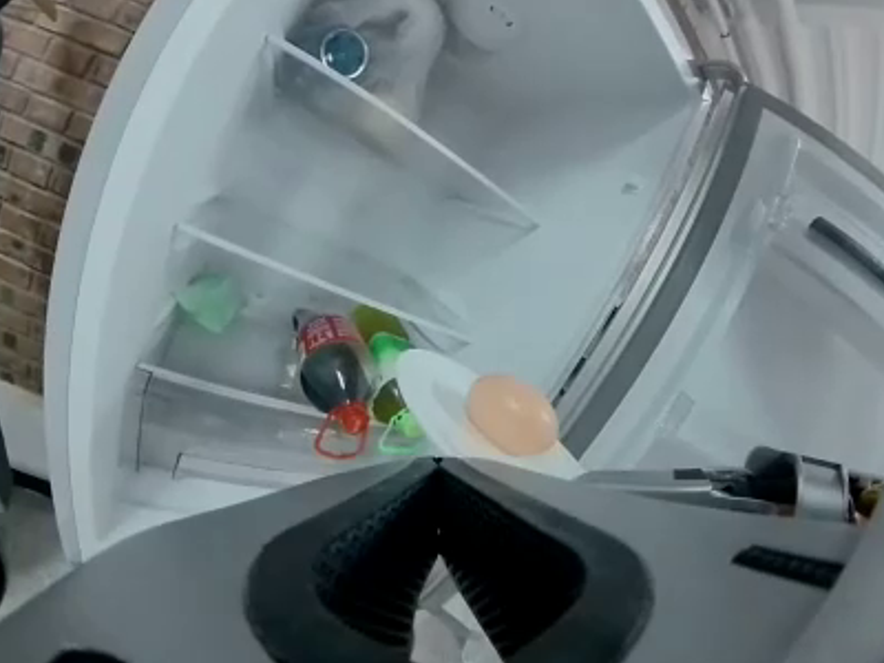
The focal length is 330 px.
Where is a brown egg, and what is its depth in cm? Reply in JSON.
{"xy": [511, 412], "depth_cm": 17.9}
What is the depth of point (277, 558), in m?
0.051
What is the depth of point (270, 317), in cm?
57.2
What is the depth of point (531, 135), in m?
0.537
